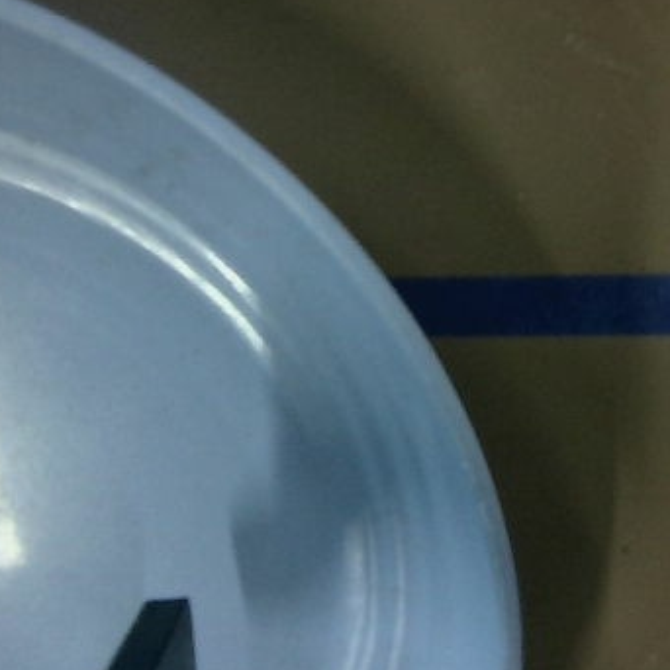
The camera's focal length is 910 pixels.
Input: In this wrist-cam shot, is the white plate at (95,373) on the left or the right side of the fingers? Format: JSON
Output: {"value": "left"}
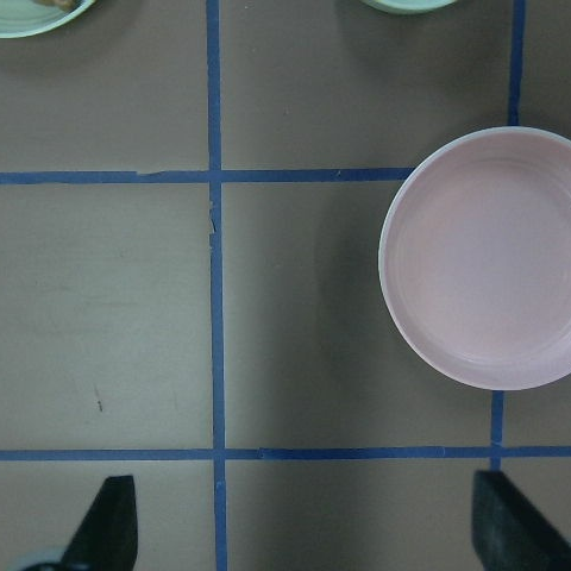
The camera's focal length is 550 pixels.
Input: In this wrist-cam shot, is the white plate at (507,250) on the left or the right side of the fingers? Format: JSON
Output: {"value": "right"}
